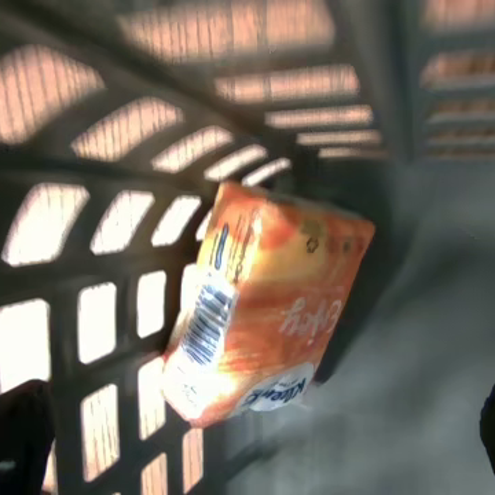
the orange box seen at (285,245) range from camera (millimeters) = 126
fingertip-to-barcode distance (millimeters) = 44
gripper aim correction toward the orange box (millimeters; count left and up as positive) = (-6, +18)
